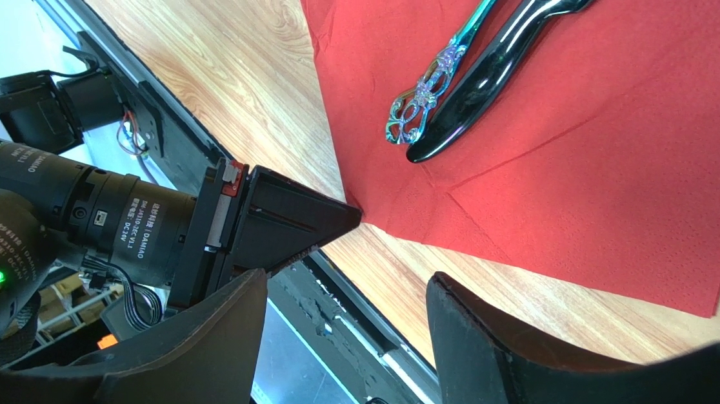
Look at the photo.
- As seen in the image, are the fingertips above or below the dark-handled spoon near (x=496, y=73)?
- below
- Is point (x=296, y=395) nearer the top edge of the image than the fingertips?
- no
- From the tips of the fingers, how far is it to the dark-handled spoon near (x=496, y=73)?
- 10.1 centimetres
